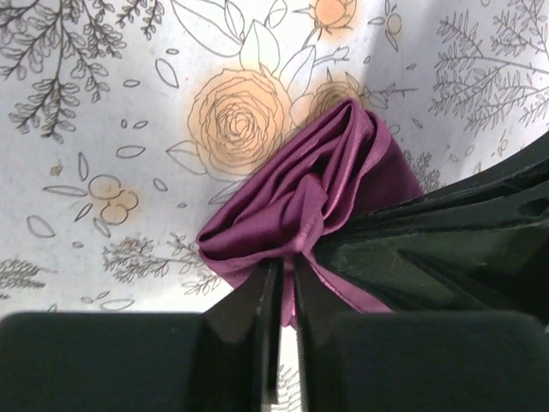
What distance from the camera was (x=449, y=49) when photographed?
16.7 centimetres

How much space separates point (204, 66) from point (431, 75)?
0.106 meters

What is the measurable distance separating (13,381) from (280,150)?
0.122 meters

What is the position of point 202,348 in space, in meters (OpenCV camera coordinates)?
(-0.008, 0.017, 0.043)

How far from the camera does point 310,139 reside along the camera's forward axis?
0.145 meters

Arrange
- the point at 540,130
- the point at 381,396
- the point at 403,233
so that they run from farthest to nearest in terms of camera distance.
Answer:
1. the point at 540,130
2. the point at 403,233
3. the point at 381,396

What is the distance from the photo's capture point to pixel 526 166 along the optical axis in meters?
0.124

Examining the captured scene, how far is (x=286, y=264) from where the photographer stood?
138 mm

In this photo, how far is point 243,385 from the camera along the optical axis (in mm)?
72

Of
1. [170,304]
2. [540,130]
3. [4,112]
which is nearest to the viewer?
[4,112]

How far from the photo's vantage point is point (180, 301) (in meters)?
0.149

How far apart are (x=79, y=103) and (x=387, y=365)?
11.3 centimetres

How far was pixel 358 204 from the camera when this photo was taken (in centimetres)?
15.1

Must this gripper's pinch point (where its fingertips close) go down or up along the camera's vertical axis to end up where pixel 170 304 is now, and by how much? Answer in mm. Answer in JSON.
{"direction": "down", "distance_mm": 19}

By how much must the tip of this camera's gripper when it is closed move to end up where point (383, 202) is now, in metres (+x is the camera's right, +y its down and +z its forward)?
(0.041, -0.022, 0.004)

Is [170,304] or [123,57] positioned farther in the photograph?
[170,304]

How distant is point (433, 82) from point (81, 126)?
0.484ft

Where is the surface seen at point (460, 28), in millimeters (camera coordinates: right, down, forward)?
(85, -81, 165)

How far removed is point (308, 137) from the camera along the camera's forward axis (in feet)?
0.479

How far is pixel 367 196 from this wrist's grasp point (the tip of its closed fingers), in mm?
42

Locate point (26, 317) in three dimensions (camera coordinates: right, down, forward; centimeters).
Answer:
(-2.3, 1.0, 3.5)

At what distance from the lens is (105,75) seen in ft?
0.367

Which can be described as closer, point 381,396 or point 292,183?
point 381,396

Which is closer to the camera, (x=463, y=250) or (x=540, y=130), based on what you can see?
(x=463, y=250)

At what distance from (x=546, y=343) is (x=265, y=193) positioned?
11.7 cm

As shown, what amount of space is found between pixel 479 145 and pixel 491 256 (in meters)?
0.103

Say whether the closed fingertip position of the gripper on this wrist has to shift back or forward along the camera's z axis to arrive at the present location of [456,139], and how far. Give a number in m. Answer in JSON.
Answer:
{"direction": "forward", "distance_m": 0.040}
